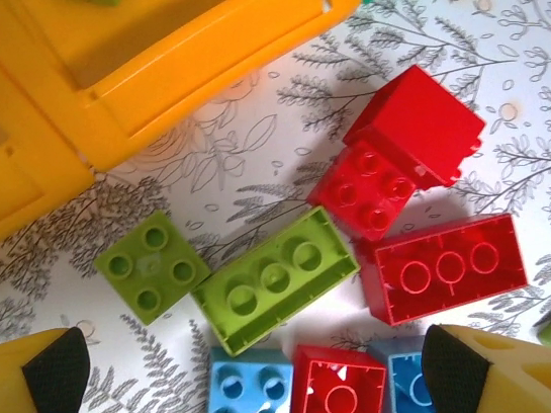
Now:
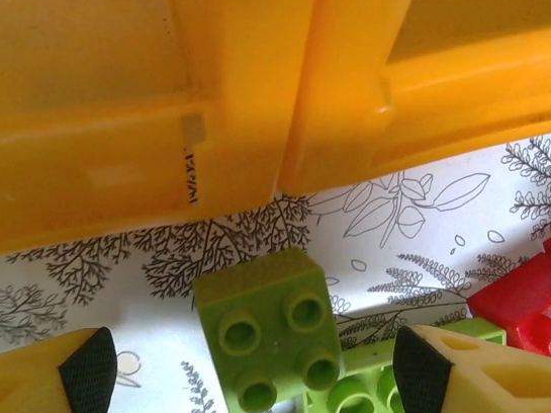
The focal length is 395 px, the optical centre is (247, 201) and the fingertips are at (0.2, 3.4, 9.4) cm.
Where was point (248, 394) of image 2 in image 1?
[143, 300]
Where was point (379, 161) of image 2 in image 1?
[133, 133]
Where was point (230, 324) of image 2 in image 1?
[109, 259]
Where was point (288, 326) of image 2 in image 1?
[146, 249]
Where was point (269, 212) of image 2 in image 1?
[135, 196]
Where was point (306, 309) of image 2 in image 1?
[157, 237]
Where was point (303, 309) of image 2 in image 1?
[156, 238]
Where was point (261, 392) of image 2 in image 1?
[152, 298]
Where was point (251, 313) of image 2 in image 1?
[122, 250]
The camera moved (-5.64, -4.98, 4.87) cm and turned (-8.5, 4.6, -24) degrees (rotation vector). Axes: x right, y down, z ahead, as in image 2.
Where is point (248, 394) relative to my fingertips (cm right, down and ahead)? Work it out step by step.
In image 1: (143, 300)
Lens distortion: small
With the camera's turn undone = (143, 300) rotated by (8.5, -4.6, 24) degrees = (91, 186)
Shift in y = 186 - 394 = -208 px
Pixels from centre = 186 - 201 = -15 px
Depth = (focal length * move down - pixels from centre * move ahead) / shift = (395 * (-4.98) - (-15) * 4.87) / (-208) = (-1967.1 - (-73.05)) / (-208) = -1894.05 / (-208) = 9.1 cm
Right of the camera = (x - centre x) * depth / focal length = (248 - 247) * 9.1 / 395 = 0.0 cm
Down from the camera = (y - centre y) * depth / focal length = (394 - 201) * 9.1 / 395 = 4.4 cm
From the fingertips = (right, down, depth) - fingertips = (0.0, 4.4, 9.1) - (0.2, 3.4, 9.4) = (-0.2, 1.0, -0.3) cm
Between the fingers? yes
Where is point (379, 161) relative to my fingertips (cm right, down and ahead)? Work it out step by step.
In image 1: (133, 133)
Lens distortion: small
With the camera's turn undone = (133, 133) rotated by (8.5, -4.6, 24) degrees = (146, 19)
Shift in x = 146 - 379 = -233 px
Pixels from centre = 146 - 247 = -101 px
Depth = (focal length * move right - pixels from centre * move ahead) / shift = (395 * (-5.64) - (-101) * 4.87) / (-233) = (-2227.8 - (-491.87)) / (-233) = -1735.93 / (-233) = 7.5 cm
Right of the camera = (x - centre x) * depth / focal length = (379 - 247) * 7.5 / 395 = 2.5 cm
Down from the camera = (y - centre y) * depth / focal length = (161 - 201) * 7.5 / 395 = -0.8 cm
From the fingertips = (right, down, depth) - fingertips = (2.5, -0.8, 7.5) - (0.2, 3.4, 9.4) = (2.3, -4.2, -1.9) cm
Between the fingers? no
